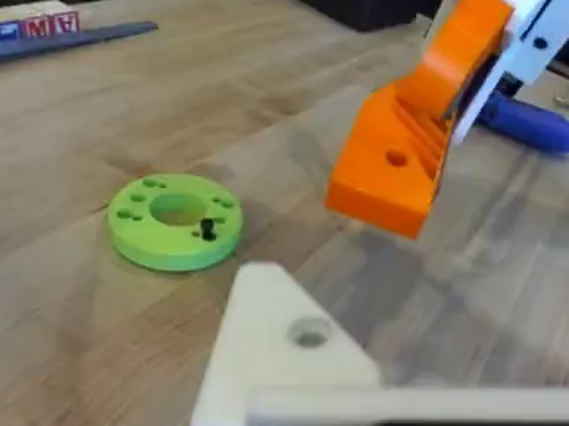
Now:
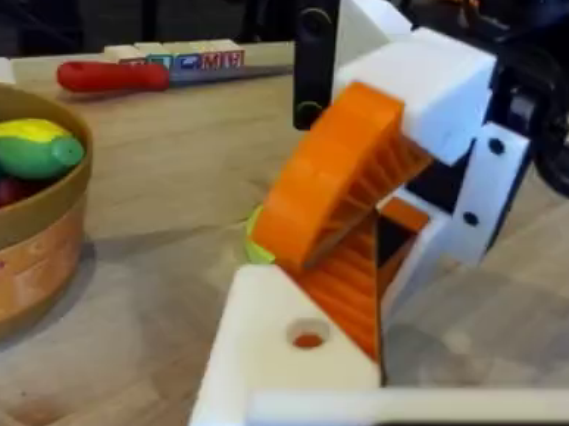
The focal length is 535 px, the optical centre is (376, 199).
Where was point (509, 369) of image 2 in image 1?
[413, 315]
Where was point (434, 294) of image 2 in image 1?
[329, 253]
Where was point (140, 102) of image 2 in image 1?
out of view
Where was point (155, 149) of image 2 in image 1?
out of view
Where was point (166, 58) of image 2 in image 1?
out of view
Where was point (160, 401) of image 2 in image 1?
out of view
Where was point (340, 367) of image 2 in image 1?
on the gripper
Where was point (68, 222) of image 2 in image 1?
out of view
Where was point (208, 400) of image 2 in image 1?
on the gripper
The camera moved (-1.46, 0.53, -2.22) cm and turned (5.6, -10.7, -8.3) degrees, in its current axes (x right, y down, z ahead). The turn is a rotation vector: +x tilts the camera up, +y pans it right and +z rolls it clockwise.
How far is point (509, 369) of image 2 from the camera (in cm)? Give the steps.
In image 1: (413, 315)
Lens distortion: small
Corrected for the turn = (413, 315) rotated by (-5.6, 10.7, 8.3) degrees = (496, 387)
Parallax in y = 387 − 369 = 18 px
Pixels from centre = 387 − 199 = 188 px
Depth = (focal length × move down − pixels from centre × move ahead) / parallax = (535 × 0.53 − 188 × (-2.22)) / 18 = (283.55 − (-417.36)) / 18 = 700.91 / 18 = 38.9 cm
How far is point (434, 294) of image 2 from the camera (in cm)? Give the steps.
In image 1: (329, 253)
Lens distortion: small
Corrected for the turn = (329, 253) rotated by (-5.6, 10.7, 8.3) degrees = (418, 306)
Parallax in x = 418 − 434 = -16 px
Pixels from centre = 418 − 376 = 42 px
Depth = (focal length × move right − pixels from centre × move ahead) / parallax = (535 × (-1.46) − 42 × (-2.22)) / (-16) = (-781.1 − (-93.24)) / (-16) = -687.86 / (-16) = 43.0 cm
